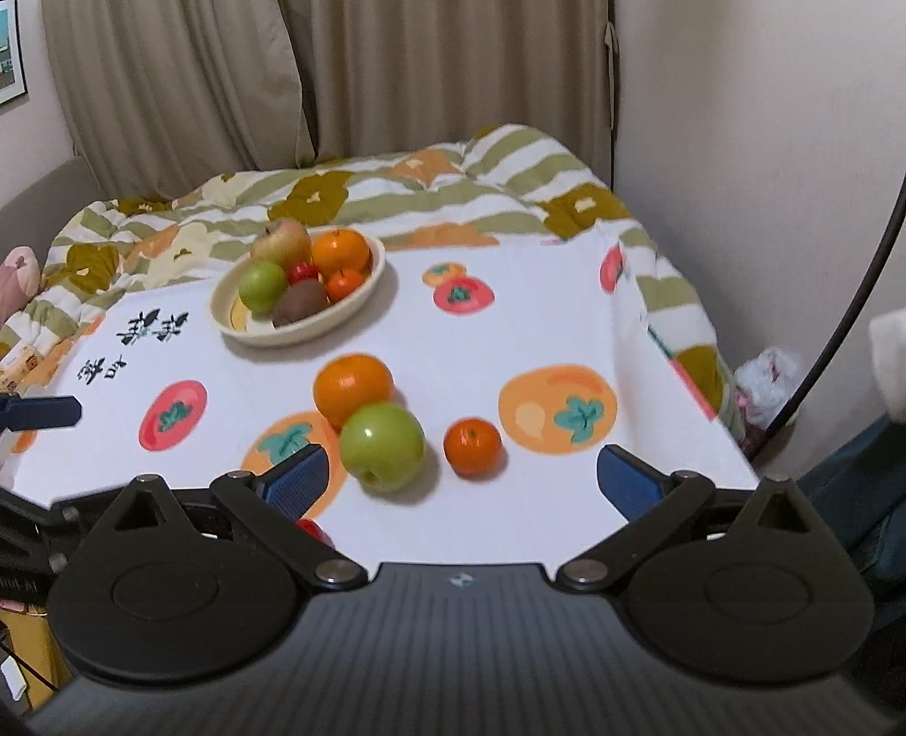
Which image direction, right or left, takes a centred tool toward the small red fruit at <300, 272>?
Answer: left
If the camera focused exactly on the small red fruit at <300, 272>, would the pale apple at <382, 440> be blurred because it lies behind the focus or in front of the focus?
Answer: in front of the focus
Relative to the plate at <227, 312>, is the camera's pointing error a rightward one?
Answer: yes
